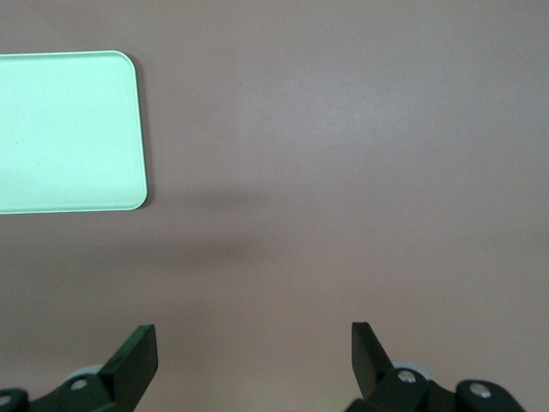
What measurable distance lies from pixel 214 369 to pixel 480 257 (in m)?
0.54

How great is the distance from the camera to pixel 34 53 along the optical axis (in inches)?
21.51

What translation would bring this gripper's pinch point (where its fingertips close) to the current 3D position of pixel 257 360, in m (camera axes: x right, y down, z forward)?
(-0.026, 0.238, 0.477)

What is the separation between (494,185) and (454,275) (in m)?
0.17

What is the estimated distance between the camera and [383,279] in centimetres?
60.7

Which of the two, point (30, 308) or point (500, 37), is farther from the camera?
point (30, 308)

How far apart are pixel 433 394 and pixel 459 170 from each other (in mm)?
555

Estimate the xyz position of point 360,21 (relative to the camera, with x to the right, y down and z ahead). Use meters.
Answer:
(0.136, -0.300, 0.533)

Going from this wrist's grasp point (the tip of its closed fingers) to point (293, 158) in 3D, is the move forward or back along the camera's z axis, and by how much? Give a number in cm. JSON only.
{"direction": "forward", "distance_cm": 40.9}

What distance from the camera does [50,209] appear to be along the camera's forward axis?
595 millimetres

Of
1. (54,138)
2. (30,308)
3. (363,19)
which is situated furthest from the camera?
(30,308)

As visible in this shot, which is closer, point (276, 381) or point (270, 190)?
point (270, 190)

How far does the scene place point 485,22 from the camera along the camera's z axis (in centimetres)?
52.9

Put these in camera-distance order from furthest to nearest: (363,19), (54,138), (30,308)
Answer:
(30,308), (54,138), (363,19)

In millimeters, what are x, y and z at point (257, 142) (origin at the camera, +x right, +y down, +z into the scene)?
(-32, -110, 570)

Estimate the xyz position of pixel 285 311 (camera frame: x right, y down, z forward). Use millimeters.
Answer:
(16, 194, 622)

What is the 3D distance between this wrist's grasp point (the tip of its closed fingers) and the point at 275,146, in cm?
43.8

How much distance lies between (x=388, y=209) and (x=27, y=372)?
0.77 metres

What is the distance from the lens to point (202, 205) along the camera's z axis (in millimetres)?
590

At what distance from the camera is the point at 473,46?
1.757 feet

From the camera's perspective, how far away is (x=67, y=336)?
63.9 cm

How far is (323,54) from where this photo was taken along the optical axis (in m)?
0.54

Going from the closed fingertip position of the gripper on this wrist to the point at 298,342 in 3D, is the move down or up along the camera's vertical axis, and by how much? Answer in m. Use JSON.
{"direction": "down", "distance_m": 0.197}

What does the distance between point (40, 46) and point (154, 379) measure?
63.6 centimetres

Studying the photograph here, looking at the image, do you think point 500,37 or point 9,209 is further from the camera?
point 9,209

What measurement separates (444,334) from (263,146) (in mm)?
488

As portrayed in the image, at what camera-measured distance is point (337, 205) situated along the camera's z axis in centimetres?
58.6
